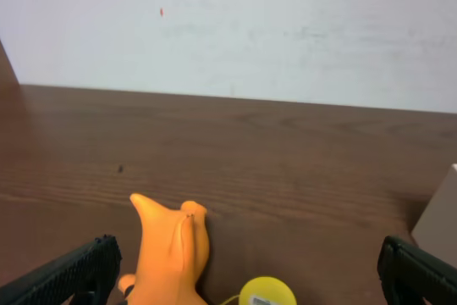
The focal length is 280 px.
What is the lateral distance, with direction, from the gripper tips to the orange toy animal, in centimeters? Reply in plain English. That's 5.4 centimetres left.
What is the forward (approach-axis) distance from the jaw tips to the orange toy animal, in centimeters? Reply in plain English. Close to 8.4 centimetres.
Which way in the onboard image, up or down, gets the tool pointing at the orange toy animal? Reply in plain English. Looks like down.
